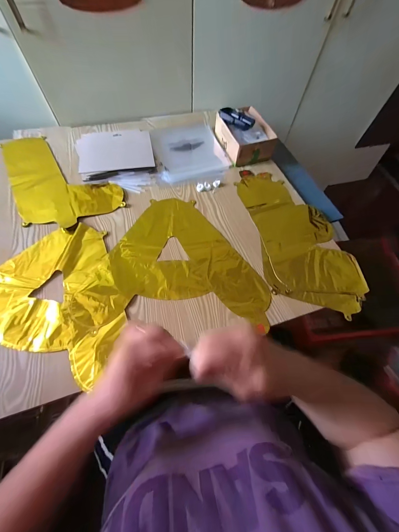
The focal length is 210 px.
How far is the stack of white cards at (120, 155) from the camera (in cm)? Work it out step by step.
Endpoints: (78, 160), (152, 147)
True size ~ 21.5 cm
Size in the image = sqrt((152 - 78)**2 + (160 - 147)**2) = 75 px
Distance from the camera = focal length * true size / size in the image = 210 * 21.5 / 75 = 60.2 cm
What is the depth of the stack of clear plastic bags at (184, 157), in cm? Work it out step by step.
Endpoints: (154, 158), (223, 149)
True size ~ 21.5 cm
Size in the image = sqrt((223 - 154)**2 + (158 - 149)**2) = 70 px
Distance from the camera = focal length * true size / size in the image = 210 * 21.5 / 70 = 64.5 cm
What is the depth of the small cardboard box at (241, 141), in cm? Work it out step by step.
Endpoints: (215, 136), (277, 136)
True size ~ 19.0 cm
Size in the image = 277 - 215 = 62 px
Distance from the camera = focal length * true size / size in the image = 210 * 19.0 / 62 = 64.4 cm
